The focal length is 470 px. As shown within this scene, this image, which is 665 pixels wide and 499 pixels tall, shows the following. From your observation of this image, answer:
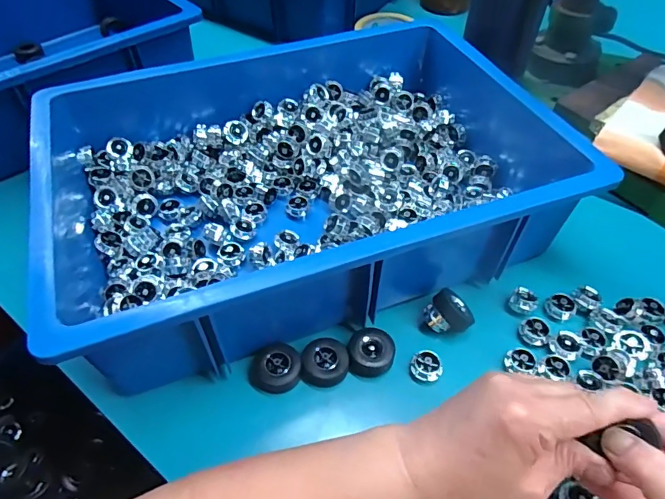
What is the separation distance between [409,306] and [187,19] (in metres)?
0.45

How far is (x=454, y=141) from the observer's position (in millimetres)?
539

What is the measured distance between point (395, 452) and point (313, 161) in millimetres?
315

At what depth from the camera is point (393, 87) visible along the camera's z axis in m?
0.57

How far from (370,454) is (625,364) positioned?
0.22 metres

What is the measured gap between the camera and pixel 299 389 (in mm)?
383

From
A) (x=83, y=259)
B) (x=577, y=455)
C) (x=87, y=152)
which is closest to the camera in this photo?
(x=577, y=455)

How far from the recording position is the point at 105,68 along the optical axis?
1.795 feet

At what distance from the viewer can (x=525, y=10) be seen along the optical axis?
0.50 m

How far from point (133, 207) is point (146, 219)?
19 mm

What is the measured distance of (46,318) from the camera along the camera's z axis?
0.29m

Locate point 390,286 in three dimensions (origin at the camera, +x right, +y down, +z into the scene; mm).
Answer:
(51, 33, 415)

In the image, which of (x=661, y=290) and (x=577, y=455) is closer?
(x=577, y=455)

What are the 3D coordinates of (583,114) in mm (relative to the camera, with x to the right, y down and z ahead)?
(283, -152, 536)

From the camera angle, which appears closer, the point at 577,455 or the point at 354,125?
the point at 577,455

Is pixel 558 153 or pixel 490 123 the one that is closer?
pixel 558 153

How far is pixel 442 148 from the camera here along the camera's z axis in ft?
1.75

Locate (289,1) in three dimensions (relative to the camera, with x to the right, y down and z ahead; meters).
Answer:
(-0.064, -0.368, 0.703)

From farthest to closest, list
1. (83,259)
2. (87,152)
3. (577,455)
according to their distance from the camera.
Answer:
(87,152) > (83,259) > (577,455)

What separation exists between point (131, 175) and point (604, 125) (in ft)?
1.65

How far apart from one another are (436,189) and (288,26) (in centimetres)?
42.5

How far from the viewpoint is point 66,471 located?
1.682 feet

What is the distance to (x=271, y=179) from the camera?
0.50 meters
